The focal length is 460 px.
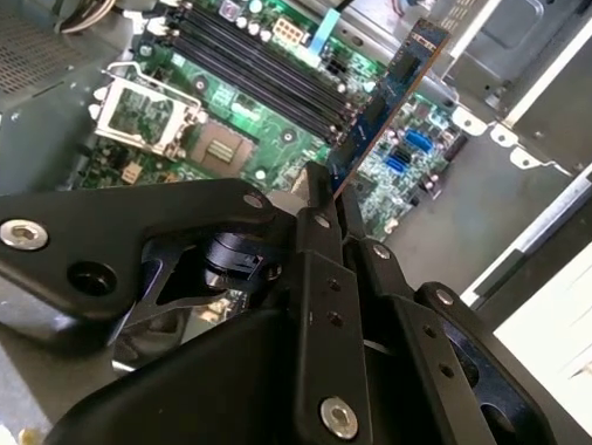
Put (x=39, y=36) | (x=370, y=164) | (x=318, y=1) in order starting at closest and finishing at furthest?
(x=39, y=36), (x=318, y=1), (x=370, y=164)

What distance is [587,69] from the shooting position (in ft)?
0.882

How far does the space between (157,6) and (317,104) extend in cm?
12.6

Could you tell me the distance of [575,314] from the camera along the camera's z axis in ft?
1.527

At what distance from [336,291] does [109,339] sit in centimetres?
4.2

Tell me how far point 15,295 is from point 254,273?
0.180 ft

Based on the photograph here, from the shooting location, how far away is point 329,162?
159 mm

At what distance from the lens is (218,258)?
0.107 metres

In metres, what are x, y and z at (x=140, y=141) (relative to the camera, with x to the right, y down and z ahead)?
(-0.117, -0.061, 0.349)

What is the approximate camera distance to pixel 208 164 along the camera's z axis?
0.367 m

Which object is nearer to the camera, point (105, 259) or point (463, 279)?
point (105, 259)

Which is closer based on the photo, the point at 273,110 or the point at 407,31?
the point at 407,31

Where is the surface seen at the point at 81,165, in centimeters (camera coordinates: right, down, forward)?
(-17.4, -4.6, 37.7)

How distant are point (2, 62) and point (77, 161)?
0.141m

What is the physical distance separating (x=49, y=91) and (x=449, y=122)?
0.875 feet

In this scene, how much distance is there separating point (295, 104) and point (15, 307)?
0.291m

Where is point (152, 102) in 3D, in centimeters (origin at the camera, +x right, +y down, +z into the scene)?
(-10.6, -8.9, 34.2)

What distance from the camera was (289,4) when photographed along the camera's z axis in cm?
31.3

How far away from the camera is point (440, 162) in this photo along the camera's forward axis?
36.2 centimetres

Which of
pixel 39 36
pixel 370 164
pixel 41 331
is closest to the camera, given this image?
pixel 41 331

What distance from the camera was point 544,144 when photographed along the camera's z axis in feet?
0.901

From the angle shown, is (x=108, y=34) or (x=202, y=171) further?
(x=202, y=171)

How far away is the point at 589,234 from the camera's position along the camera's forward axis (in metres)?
0.212
